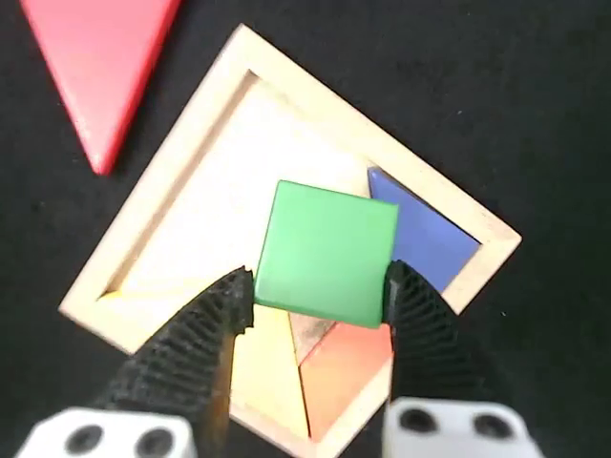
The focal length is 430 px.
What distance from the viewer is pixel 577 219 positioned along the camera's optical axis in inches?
6.50

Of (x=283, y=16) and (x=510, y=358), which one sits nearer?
(x=283, y=16)

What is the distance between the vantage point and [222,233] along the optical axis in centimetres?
16.4

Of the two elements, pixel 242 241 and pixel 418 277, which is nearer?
pixel 418 277

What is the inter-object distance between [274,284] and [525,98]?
11.1 cm

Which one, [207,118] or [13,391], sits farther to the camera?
[13,391]

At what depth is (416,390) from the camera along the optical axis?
84 millimetres

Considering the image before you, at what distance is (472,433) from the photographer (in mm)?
74

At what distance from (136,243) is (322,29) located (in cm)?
10.3

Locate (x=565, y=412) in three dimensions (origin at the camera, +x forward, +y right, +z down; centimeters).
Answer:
(18.2, 11.2, 8.0)

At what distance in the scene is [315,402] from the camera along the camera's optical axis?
0.564 feet

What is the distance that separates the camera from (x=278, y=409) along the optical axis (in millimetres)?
173

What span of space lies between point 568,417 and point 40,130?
9.37 inches

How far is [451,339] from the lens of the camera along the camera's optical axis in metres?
0.099

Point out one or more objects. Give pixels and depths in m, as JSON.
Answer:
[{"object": "green square", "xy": [326, 239], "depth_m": 0.135}, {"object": "red triangle", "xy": [96, 67], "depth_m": 0.146}, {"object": "tray", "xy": [151, 182], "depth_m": 0.157}]

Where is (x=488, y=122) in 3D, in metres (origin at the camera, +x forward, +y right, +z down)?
(0.157, 0.068, -0.036)

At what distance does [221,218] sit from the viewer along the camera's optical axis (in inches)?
6.39
